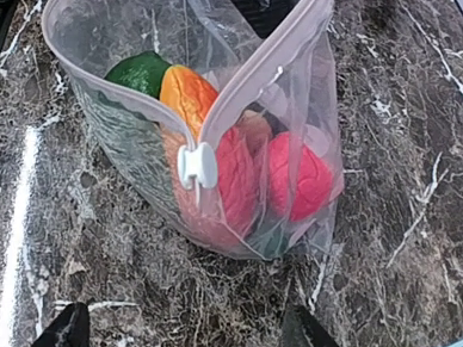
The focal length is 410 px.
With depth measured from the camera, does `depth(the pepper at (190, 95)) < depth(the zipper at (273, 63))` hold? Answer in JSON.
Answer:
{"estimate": "no"}
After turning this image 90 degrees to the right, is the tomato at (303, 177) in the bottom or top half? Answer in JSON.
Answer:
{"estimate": "bottom"}
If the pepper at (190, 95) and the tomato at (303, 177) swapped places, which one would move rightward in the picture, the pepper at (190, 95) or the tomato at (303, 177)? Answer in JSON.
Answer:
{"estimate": "the pepper"}
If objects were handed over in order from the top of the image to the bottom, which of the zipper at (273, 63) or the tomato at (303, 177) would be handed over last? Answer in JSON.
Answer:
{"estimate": "the tomato"}
